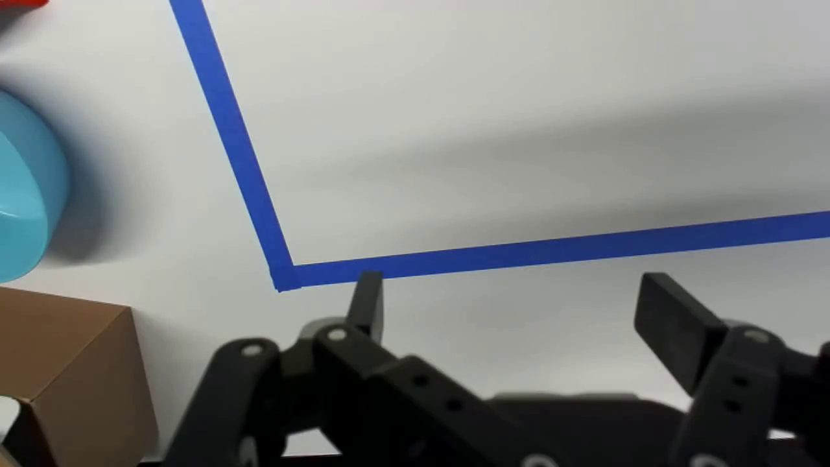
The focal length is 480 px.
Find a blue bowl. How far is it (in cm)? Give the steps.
Pixel: (45, 163)
Endpoints: (35, 112), (35, 267)
Apparent size = 267 − 112 = 155 px
True size ≈ 11.7 cm
Depth = focal length × true size / apparent size = 480 × 11.7 / 155 = 36.2 cm
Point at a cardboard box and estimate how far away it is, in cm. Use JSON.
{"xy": [96, 390], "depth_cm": 41.4}
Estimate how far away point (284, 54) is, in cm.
32.3
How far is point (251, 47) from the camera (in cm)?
32.2
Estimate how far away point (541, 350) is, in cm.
41.6
